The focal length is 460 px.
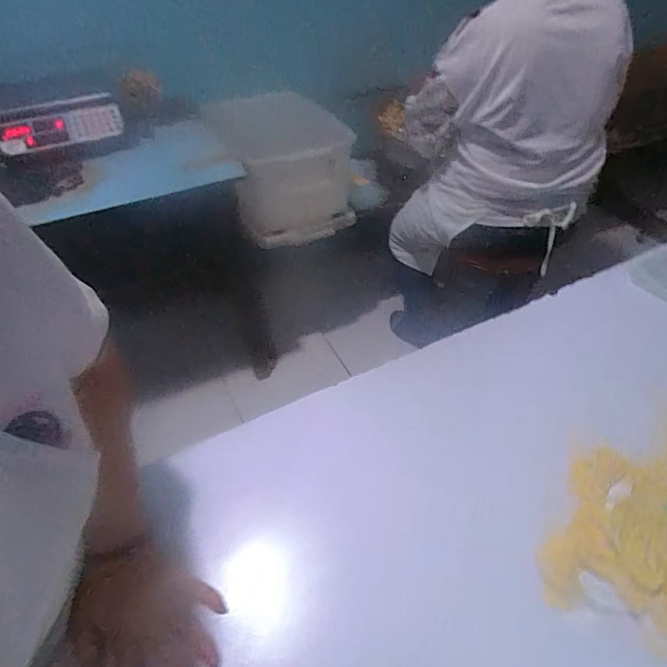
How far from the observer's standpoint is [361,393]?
63.3 centimetres

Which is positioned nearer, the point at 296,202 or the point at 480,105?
the point at 480,105

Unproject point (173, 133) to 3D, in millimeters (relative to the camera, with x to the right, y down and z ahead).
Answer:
(-431, -538, 1230)

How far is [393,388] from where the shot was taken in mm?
634

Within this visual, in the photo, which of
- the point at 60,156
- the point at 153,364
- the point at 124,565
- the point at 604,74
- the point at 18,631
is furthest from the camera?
the point at 153,364

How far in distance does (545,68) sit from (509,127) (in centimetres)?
12.2

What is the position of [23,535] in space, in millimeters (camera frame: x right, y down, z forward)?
(-181, 118, 267)

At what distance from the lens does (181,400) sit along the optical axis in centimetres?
155.5

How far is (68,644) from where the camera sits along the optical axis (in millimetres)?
420

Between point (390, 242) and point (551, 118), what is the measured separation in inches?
25.43

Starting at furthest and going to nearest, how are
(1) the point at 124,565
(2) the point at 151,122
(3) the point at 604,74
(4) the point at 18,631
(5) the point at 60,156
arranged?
1. (2) the point at 151,122
2. (5) the point at 60,156
3. (3) the point at 604,74
4. (1) the point at 124,565
5. (4) the point at 18,631

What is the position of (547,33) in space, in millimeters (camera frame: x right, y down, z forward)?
(417, -584, 891)

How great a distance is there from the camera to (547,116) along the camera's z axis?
98.3cm

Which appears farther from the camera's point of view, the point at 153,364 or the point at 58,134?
the point at 153,364

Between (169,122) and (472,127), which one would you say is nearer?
(472,127)

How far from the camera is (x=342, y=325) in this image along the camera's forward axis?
187.9 cm

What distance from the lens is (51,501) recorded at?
11.46 inches

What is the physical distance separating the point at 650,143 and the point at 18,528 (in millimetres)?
1517

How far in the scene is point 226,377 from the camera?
1609 millimetres

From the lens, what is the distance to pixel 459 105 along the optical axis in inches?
40.02

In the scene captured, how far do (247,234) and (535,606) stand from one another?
1200 millimetres

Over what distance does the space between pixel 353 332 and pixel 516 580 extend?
1.390m

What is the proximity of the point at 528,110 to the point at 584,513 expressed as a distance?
0.824 meters
